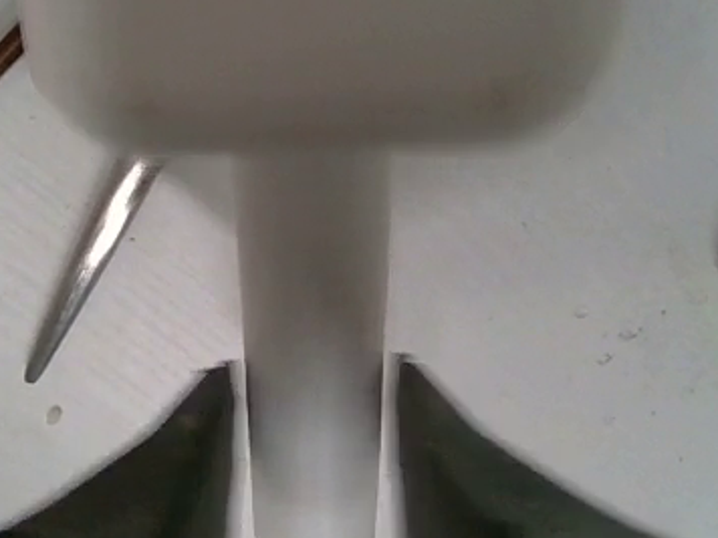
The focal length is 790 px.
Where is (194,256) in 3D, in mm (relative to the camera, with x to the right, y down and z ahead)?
(-36, -3, 169)

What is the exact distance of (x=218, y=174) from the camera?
0.529 feet

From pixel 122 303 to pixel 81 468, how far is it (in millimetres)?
49

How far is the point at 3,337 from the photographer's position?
0.169 metres

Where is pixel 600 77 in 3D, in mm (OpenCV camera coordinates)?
(48, -39, 167)

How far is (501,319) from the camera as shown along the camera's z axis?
7.53 inches

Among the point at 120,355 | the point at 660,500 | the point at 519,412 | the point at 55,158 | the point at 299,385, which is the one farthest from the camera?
the point at 660,500

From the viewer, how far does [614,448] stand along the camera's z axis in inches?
8.56

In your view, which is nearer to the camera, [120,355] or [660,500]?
[120,355]

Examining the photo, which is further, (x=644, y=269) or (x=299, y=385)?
(x=644, y=269)

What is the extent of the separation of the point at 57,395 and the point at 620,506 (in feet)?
0.506

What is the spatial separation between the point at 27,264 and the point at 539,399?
12.8 centimetres

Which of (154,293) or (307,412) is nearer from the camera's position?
(307,412)

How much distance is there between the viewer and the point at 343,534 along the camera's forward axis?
0.142m

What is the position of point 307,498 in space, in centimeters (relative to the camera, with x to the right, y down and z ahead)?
(-0.9, 3.9, 13.6)

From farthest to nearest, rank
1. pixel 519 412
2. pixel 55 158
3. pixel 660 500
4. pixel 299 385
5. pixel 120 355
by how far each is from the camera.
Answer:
pixel 660 500, pixel 519 412, pixel 120 355, pixel 55 158, pixel 299 385

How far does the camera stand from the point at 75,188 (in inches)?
6.14

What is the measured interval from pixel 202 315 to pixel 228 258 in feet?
0.050

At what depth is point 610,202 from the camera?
0.181m

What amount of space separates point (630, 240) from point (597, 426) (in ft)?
0.176

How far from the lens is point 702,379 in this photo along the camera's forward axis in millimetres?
211

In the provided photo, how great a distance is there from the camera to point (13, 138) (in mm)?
149
